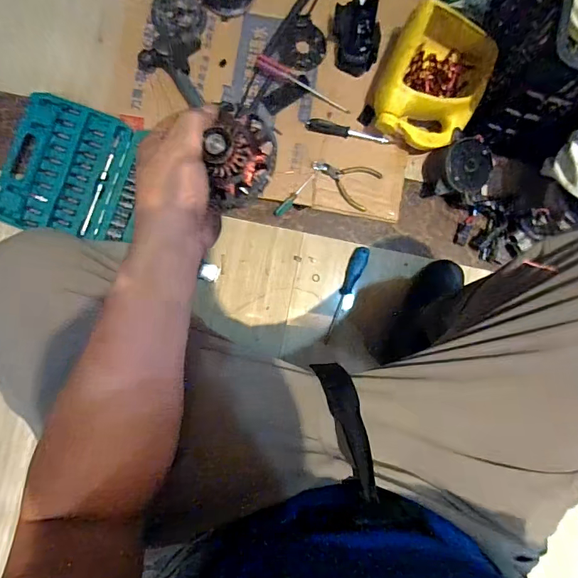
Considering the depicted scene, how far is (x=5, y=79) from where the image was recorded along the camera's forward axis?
815 mm

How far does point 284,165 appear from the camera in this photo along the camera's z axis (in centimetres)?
80.1

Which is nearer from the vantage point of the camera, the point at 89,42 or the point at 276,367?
the point at 276,367

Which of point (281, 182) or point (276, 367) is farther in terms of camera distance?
point (281, 182)

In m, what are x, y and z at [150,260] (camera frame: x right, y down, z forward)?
(-0.099, -0.020, 0.290)

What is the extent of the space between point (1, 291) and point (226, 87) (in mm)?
615

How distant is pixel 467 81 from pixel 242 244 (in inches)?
21.80

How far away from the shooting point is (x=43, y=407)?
0.336m

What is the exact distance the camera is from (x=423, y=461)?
40.3cm

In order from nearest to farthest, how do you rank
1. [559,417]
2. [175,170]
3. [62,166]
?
[175,170]
[559,417]
[62,166]

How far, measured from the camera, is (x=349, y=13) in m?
0.767

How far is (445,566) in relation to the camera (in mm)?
313

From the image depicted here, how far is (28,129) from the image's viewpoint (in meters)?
0.769

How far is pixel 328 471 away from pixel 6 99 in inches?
36.22

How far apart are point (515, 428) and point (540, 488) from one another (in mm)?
60

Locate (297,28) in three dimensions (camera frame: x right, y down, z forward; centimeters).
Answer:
(1.7, -51.4, 80.6)

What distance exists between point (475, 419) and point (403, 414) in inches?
2.72

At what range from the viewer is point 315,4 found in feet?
2.641

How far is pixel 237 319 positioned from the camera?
0.776m

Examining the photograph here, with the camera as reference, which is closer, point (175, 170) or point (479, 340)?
point (175, 170)

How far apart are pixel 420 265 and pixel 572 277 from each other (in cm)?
44.3

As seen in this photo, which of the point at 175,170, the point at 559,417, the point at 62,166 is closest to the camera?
the point at 175,170

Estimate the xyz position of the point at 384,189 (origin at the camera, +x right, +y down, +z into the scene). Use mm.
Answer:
(188, -196, 799)
